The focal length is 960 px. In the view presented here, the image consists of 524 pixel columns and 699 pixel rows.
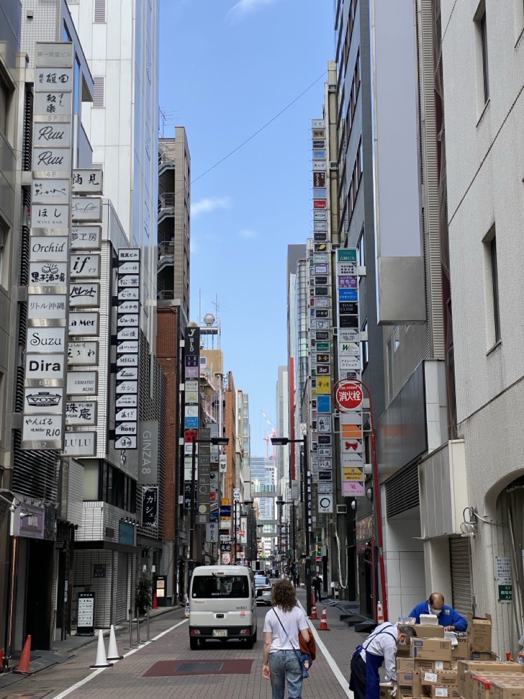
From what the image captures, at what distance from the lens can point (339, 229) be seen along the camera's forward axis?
59219mm

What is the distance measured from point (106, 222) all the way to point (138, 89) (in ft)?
48.7

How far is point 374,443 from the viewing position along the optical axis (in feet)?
90.9

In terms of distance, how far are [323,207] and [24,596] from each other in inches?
2000

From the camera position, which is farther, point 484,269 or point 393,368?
point 393,368

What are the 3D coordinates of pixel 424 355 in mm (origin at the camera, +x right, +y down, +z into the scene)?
(4078, 144, 24000)

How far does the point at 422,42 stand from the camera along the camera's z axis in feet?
78.6

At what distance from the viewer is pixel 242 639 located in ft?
86.9

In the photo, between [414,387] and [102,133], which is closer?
[414,387]

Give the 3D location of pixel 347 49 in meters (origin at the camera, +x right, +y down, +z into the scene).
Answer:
(4.39, -15.40, 49.06)

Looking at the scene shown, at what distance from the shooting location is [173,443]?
68000 mm

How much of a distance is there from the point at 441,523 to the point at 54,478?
13.0 metres

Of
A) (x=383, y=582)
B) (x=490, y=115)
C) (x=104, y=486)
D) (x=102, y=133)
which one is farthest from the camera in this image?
(x=102, y=133)

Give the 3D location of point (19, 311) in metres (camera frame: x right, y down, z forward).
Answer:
(-6.23, -0.99, 24.59)

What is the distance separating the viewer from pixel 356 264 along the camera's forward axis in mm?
38344

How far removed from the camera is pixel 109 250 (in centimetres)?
3909

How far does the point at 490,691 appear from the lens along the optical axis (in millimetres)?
8555

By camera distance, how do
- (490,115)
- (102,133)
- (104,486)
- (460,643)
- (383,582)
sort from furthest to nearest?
(102,133)
(104,486)
(383,582)
(490,115)
(460,643)

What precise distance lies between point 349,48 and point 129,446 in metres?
23.3

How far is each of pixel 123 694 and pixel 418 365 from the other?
10349mm

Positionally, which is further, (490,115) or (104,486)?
(104,486)

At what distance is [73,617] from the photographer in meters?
36.8

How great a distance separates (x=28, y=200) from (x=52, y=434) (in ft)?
21.5
